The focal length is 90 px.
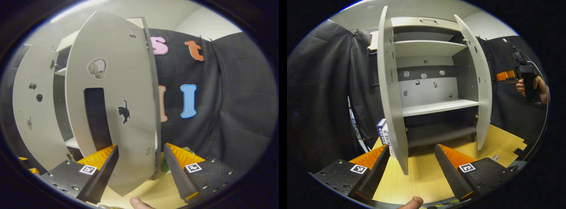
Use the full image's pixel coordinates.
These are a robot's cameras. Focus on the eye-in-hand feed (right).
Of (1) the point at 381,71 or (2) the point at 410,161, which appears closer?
(1) the point at 381,71

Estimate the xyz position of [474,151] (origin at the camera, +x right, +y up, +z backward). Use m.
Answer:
(0.323, -0.330, -0.470)

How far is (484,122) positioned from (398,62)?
733 mm

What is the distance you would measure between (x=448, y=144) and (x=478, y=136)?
0.226 meters

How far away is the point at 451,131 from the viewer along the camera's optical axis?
1.792ft

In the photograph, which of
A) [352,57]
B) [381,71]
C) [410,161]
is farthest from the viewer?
[352,57]

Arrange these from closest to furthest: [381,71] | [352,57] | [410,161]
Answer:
[381,71]
[410,161]
[352,57]

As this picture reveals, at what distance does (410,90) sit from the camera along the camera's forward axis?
2.211 ft

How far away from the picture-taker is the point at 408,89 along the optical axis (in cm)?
66.7

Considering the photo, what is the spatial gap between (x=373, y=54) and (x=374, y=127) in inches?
29.98

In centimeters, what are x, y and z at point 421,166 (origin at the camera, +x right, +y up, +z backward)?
(-1.1, -37.3, -39.1)

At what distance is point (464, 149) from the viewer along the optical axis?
511 millimetres

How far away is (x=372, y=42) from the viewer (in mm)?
552

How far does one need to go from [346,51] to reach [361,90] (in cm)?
44.0

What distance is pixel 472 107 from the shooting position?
57.5 cm

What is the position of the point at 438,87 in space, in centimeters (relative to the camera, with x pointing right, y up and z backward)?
(9.6, 15.2, -72.5)

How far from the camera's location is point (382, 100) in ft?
0.535

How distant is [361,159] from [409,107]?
0.497 meters

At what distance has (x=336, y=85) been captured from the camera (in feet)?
1.254

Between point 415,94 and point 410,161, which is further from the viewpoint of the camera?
point 415,94

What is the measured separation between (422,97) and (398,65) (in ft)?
1.111

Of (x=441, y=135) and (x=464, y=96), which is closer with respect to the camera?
(x=441, y=135)

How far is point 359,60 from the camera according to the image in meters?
0.571
